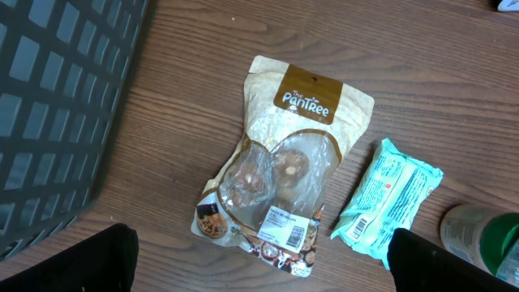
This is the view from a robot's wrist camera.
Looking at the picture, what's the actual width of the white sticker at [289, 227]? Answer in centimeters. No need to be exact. About 5 centimeters.
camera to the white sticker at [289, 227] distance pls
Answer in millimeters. I'd say 279 millimeters.
